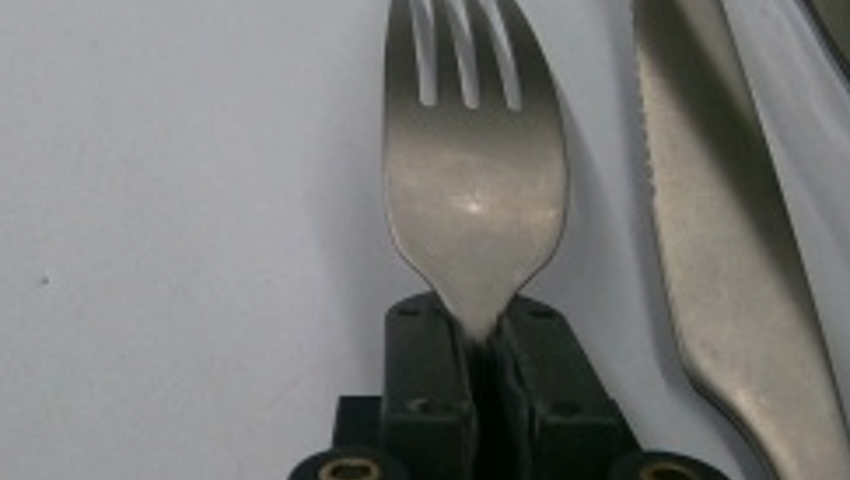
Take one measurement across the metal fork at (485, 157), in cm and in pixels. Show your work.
Physical span: about 2.3 cm
Opposite edges: (386, 157), (564, 157)
Span in pixels = 564 - 386 = 178 px
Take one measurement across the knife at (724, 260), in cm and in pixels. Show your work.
Physical span: about 2.0 cm
Opposite edges: (665, 278), (792, 241)
Span in pixels = sqrt((792 - 665)^2 + (278 - 241)^2) = 132 px
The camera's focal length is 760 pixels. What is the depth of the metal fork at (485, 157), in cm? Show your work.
Depth = focal length * physical span / span in pixels = 760 * 2.3 / 178 = 9.8 cm
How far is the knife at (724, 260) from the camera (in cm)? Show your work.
Depth = focal length * physical span / span in pixels = 760 * 2.0 / 132 = 11.5 cm
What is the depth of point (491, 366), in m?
0.090
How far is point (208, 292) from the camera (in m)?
0.113
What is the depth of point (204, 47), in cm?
12.5
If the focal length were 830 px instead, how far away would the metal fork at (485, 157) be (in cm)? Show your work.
Depth = focal length * physical span / span in pixels = 830 * 2.3 / 178 = 10.7 cm
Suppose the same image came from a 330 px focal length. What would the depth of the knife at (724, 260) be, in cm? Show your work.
Depth = focal length * physical span / span in pixels = 330 * 2.0 / 132 = 5.0 cm
